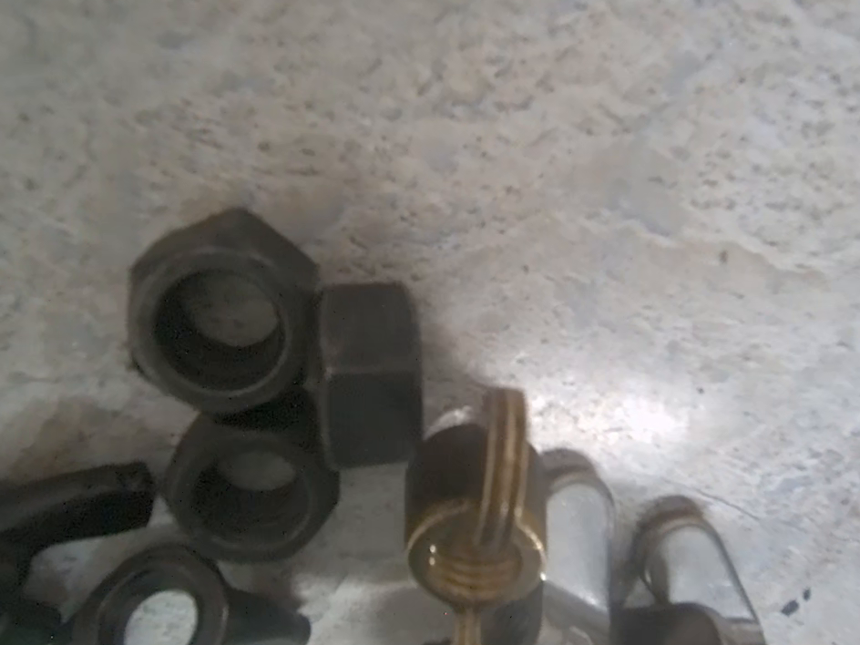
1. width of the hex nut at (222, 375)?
0.8 in
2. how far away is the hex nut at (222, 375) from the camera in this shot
3.0 in
